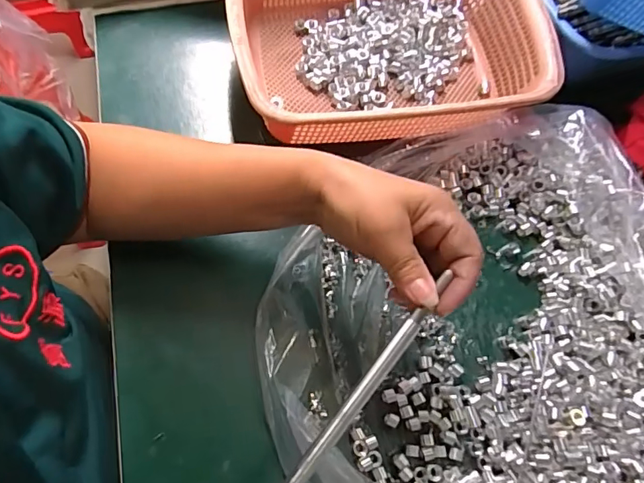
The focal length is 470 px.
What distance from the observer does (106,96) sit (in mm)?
457

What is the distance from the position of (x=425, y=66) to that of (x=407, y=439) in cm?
36.9

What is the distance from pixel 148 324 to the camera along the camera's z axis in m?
0.388

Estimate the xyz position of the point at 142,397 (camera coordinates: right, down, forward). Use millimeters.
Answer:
(-149, 129, 364)

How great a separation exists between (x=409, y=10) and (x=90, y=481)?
0.527 meters

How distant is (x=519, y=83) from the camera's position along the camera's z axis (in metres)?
0.490

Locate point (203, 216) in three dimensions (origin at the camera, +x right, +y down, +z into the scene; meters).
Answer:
(-0.093, -0.019, 0.354)

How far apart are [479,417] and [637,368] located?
0.137 metres

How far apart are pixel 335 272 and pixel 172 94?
0.819 ft

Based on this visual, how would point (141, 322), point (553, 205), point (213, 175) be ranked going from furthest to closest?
1. point (553, 205)
2. point (141, 322)
3. point (213, 175)

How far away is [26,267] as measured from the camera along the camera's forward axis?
0.724 feet

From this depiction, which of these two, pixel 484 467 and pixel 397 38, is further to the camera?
pixel 397 38

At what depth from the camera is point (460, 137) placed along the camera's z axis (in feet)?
1.592

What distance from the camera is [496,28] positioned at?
1.753 ft

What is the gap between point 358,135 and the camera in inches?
18.24

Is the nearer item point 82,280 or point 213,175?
point 213,175

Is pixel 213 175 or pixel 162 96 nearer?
pixel 213 175

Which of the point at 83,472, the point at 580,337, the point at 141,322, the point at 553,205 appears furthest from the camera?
the point at 553,205

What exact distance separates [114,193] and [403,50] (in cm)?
33.8

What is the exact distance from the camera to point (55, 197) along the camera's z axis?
0.936 feet

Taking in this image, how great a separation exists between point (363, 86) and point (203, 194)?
23.5 centimetres

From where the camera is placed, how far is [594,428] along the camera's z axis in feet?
1.333

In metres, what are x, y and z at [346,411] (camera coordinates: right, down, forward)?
(0.015, 0.113, 0.311)
